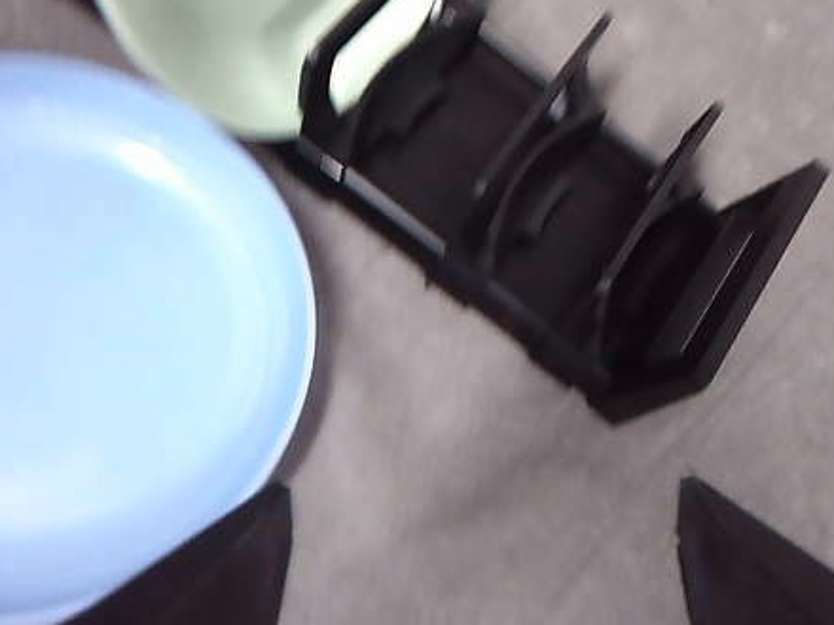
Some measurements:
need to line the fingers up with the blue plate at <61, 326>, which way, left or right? left
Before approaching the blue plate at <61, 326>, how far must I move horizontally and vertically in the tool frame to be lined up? left 15.7 centimeters / down 5.1 centimeters
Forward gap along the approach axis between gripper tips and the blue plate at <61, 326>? ~19.0 centimeters
